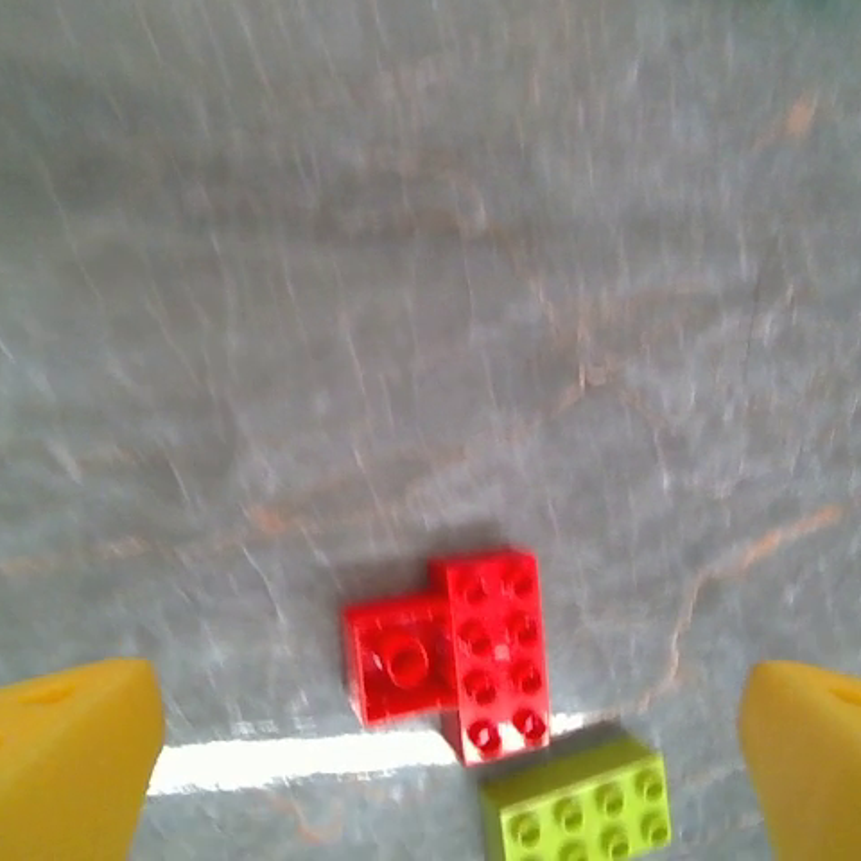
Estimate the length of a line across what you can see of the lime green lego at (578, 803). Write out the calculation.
Real span ≈ 6.5 cm
Edge pixels: (484, 814), (666, 793)
Apparent span = √((666 - 484)² + (814 - 793)²) = 183 px
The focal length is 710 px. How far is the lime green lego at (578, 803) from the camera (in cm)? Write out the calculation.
Distance from the camera = focal length · real span / apparent span = 710 · 6.5 / 183 = 25.2 cm
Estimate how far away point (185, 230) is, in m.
0.213
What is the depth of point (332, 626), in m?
0.228
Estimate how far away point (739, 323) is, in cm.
28.4
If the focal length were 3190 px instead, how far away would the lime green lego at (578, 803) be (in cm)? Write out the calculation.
Distance from the camera = focal length · real span / apparent span = 3190 · 6.5 / 183 = 113.3 cm
